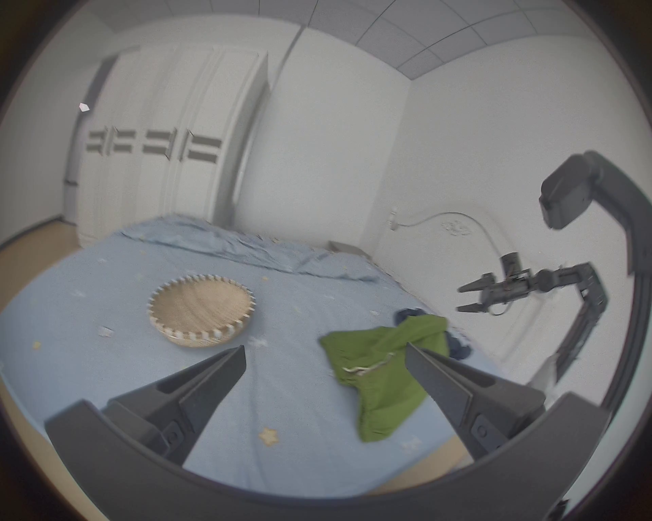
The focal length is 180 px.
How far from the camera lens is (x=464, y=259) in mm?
905

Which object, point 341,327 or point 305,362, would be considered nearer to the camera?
point 305,362

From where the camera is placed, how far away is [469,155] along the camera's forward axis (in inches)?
35.79

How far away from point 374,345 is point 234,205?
1.769 m

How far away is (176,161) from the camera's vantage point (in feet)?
3.093

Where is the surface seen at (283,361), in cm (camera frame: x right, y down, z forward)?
(-10.7, 25.2, 40.2)

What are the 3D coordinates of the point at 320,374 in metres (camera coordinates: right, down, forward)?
(-0.015, 0.287, 0.396)

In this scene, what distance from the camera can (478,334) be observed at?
2.406 ft

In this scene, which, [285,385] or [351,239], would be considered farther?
[351,239]

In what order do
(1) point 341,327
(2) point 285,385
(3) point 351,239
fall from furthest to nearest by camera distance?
(3) point 351,239, (1) point 341,327, (2) point 285,385

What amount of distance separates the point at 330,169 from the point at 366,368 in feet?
6.263

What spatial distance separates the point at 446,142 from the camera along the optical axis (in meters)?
1.103

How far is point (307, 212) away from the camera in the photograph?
75.50 inches

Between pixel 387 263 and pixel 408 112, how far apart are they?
1.854 m

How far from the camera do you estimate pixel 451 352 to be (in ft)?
1.891

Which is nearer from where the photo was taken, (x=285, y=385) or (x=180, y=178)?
(x=285, y=385)

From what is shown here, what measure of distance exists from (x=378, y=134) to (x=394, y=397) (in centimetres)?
238.8

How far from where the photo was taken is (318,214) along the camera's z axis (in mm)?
1962

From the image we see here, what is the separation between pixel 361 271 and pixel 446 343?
693 mm

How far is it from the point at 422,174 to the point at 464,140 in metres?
0.464

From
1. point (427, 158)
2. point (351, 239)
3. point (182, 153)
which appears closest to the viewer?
point (182, 153)

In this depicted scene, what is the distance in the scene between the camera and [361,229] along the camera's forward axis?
2.194 meters

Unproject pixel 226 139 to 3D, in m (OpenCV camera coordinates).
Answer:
(-0.721, -0.883, 1.018)
